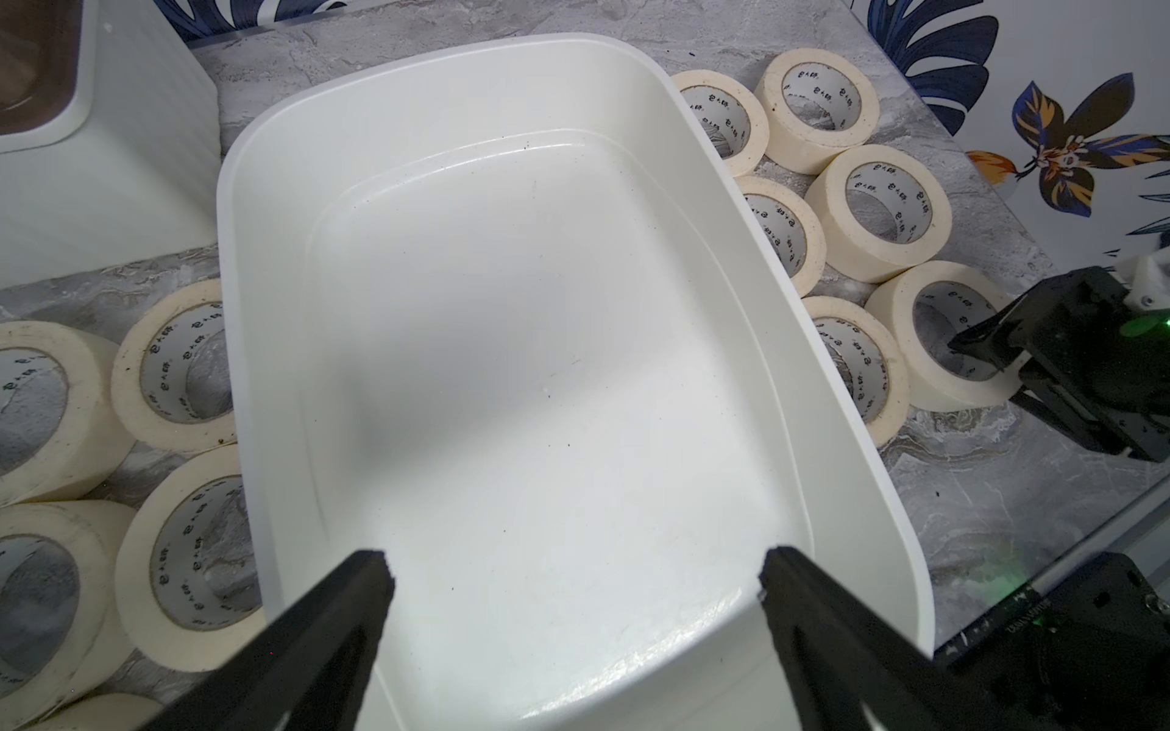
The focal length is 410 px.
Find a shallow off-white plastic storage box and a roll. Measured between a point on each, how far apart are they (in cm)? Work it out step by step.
Shallow off-white plastic storage box: pixel (542, 399), depth ≈ 31.9 cm
Roll: pixel (875, 171), depth ≈ 38.2 cm
Difference in the image plane ≈ 36.0 cm
Depth difference = 38.2 − 31.9 = 6.3 cm
Total distance = √(difference in the image plane² + depth difference²) = √(36.0² + 6.3²) = 36.5 cm
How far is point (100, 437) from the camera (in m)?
0.264
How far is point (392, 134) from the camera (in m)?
0.330
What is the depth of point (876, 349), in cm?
32.7
